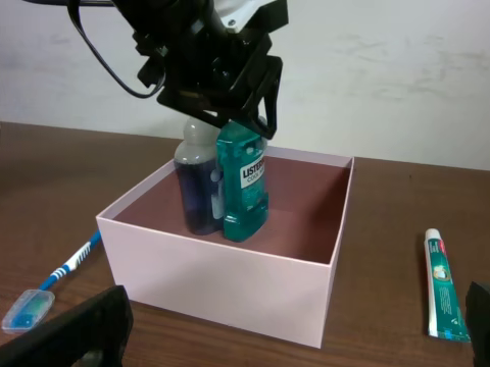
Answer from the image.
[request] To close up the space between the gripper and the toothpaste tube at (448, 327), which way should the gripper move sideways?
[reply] right
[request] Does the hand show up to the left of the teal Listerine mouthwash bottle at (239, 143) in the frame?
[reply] no
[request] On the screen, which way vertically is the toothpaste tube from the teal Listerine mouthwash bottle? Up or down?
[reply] down
